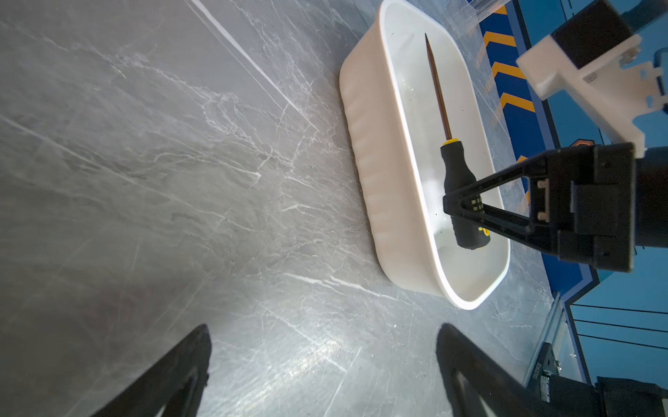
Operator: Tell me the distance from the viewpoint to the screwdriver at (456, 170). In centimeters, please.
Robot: 21.6 centimeters.
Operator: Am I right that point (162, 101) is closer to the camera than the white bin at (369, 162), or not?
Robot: Yep.
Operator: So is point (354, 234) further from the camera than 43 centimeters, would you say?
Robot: Nope.
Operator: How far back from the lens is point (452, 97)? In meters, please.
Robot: 0.286 meters.
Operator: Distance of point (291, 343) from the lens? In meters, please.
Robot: 0.152 meters.
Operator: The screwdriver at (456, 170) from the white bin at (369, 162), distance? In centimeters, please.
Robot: 8.5 centimeters.
